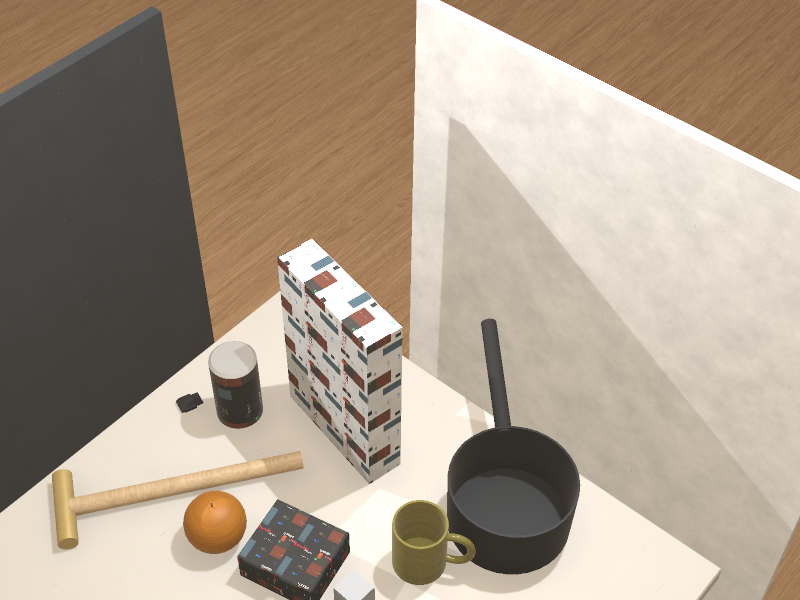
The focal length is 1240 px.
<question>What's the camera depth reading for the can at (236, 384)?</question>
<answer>1.7 m</answer>
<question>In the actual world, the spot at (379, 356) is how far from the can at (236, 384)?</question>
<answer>0.3 m</answer>
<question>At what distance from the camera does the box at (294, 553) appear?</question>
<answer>1.6 m</answer>
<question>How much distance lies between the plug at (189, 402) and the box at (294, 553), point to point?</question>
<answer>0.3 m</answer>
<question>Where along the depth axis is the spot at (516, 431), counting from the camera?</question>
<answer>1.6 m</answer>
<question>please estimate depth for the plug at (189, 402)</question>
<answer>1.8 m</answer>
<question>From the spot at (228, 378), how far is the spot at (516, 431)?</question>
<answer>0.4 m</answer>
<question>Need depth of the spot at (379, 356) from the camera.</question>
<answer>1.5 m</answer>
